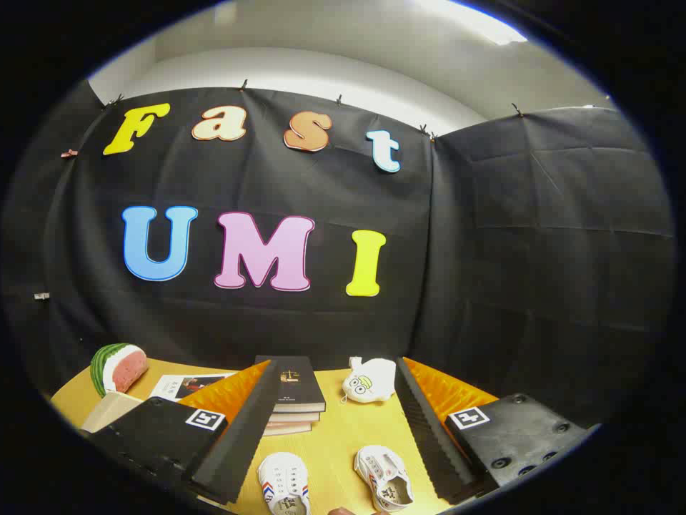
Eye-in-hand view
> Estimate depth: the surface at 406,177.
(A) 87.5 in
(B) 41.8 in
B
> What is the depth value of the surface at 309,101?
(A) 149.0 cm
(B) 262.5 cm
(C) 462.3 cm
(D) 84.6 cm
D
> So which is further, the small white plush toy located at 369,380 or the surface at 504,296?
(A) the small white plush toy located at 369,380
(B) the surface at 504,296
B
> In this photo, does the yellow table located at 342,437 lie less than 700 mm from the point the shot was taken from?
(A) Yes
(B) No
A
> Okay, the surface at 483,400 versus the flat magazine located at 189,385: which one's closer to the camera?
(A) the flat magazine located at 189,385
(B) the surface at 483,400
B
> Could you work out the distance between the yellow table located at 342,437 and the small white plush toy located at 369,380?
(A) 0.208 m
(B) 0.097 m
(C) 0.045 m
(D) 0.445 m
A
